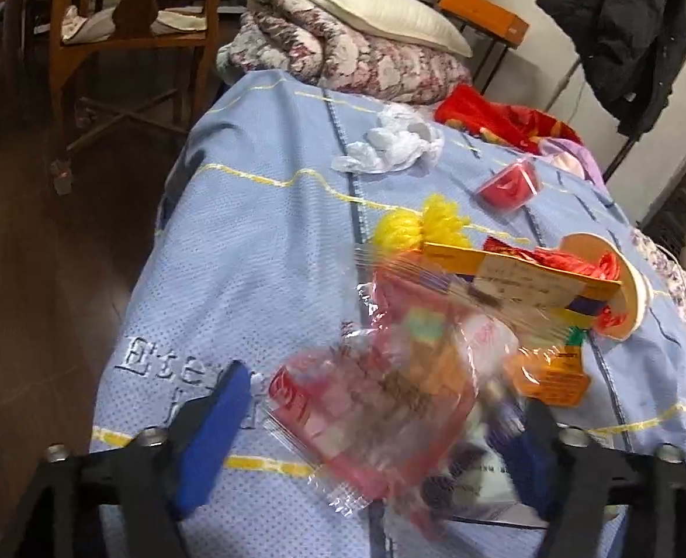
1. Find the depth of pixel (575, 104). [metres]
1.122 metres or so.
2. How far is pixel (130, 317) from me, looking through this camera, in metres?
I'd say 0.127 metres.
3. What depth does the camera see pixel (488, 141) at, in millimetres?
Depth: 768 millimetres.
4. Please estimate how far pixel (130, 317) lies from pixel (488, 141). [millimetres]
It comes to 847 millimetres.
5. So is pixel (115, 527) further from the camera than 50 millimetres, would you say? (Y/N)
Y.
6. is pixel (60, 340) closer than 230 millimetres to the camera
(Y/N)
N.
